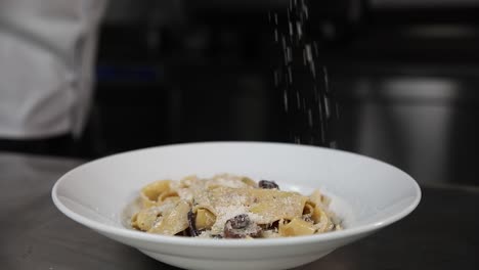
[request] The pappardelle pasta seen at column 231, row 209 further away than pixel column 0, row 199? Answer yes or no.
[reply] No.
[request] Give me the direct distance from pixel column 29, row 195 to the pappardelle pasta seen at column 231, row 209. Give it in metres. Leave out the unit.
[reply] 0.278
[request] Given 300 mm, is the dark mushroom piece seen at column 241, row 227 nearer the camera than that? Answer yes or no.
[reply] No.
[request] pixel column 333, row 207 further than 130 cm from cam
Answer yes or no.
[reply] No.
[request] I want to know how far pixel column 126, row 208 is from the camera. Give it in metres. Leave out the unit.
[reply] 0.763
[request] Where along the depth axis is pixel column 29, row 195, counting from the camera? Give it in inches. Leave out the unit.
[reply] 35.2
